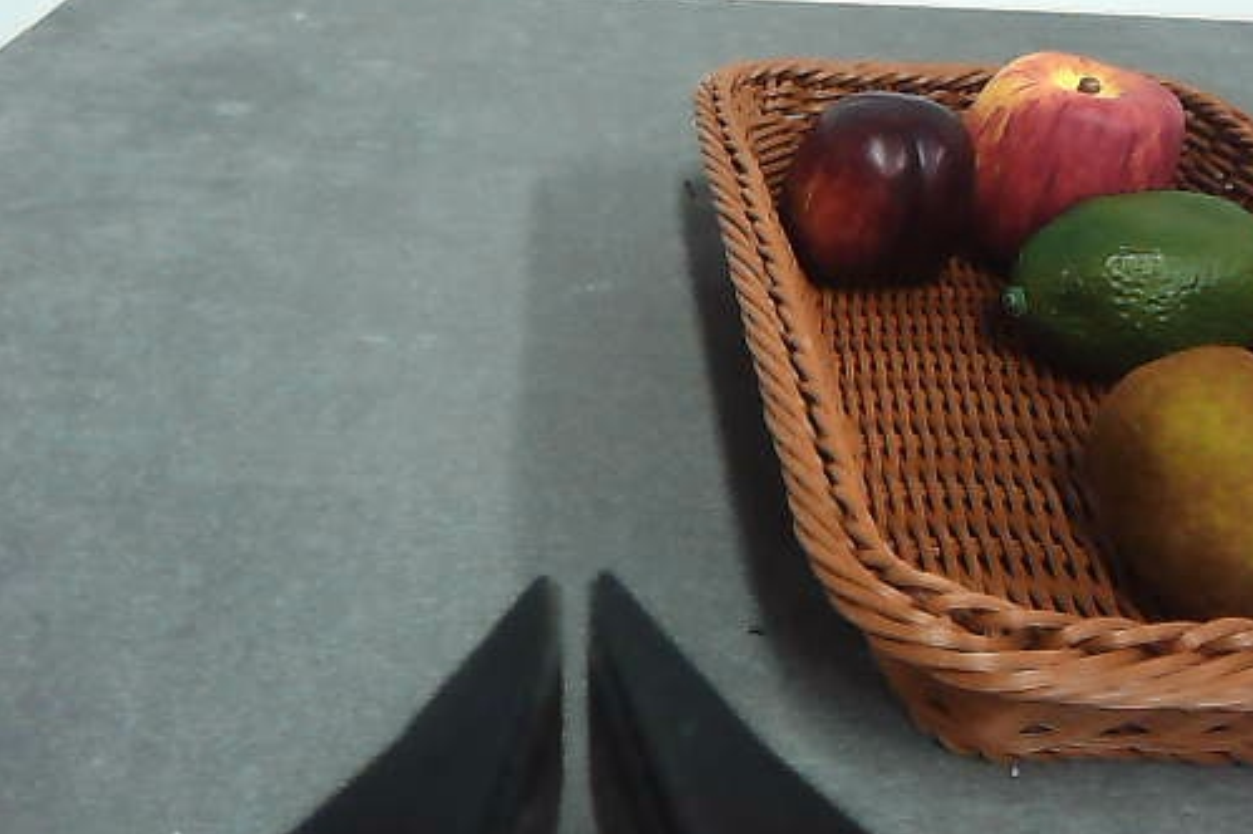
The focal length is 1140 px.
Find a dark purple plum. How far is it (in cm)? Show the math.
Location: (877, 184)
Edges: (877, 94), (877, 285)
Size in pixels = 285 - 94 = 191 px
Actual size ≈ 6.3 cm
Distance from the camera = focal length * actual size / size in pixels = 1140 * 6.3 / 191 = 37.6 cm
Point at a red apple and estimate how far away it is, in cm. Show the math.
Location: (1078, 141)
Edges: (975, 174), (1168, 89)
Size in pixels = sqrt((1168 - 975)^2 + (174 - 89)^2) = 211 px
Actual size ≈ 6.7 cm
Distance from the camera = focal length * actual size / size in pixels = 1140 * 6.7 / 211 = 36.2 cm
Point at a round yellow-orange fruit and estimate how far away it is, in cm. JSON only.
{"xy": [1234, 481], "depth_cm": 24.8}
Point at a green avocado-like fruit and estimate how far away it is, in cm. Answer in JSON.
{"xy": [1148, 270], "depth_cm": 32.5}
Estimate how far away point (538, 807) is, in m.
0.099
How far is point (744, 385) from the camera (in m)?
0.357
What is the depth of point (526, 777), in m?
0.091
